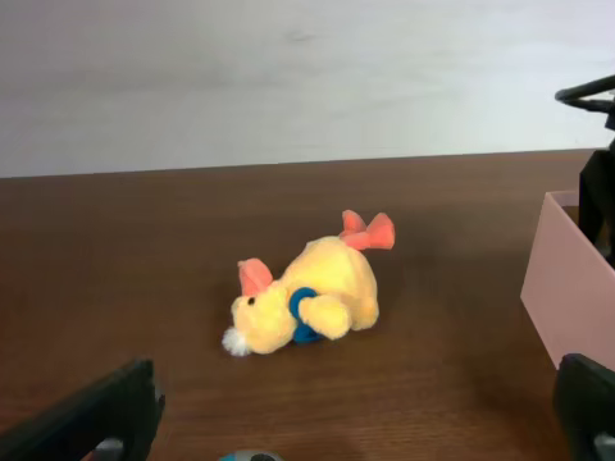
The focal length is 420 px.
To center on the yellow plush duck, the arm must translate left.
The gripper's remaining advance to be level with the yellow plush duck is 172 mm.
